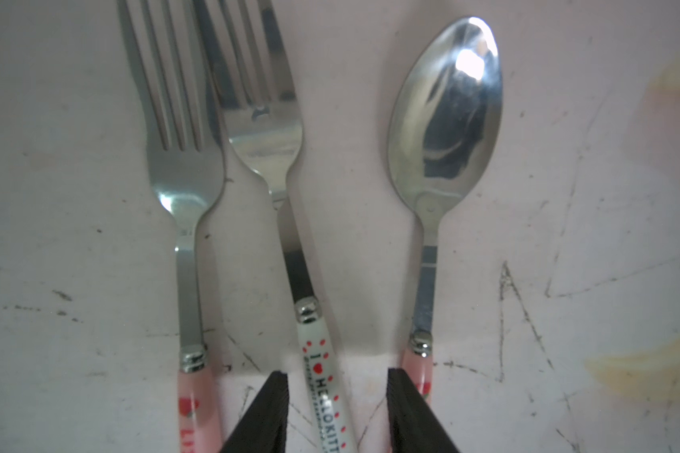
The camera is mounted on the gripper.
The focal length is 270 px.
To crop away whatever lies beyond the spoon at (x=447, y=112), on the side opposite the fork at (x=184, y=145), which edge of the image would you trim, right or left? right
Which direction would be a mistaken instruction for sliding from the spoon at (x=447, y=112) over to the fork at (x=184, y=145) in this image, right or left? right
